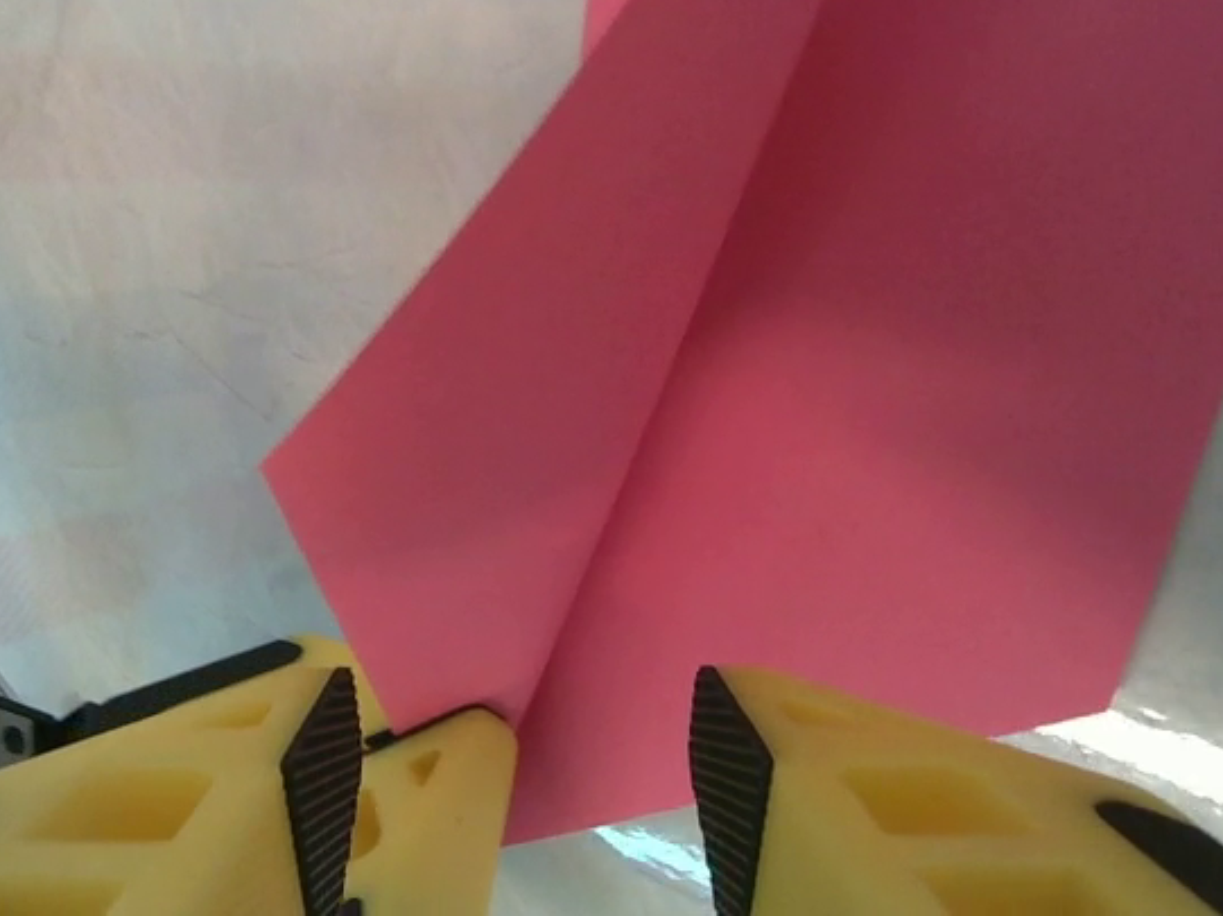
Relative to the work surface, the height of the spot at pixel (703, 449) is 0 cm.
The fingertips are 6 cm off the work surface.
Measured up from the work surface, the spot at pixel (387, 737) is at 4 cm.
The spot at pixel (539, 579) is 2 cm above the work surface.
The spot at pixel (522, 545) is 3 cm above the work surface.
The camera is 12 cm above the work surface.
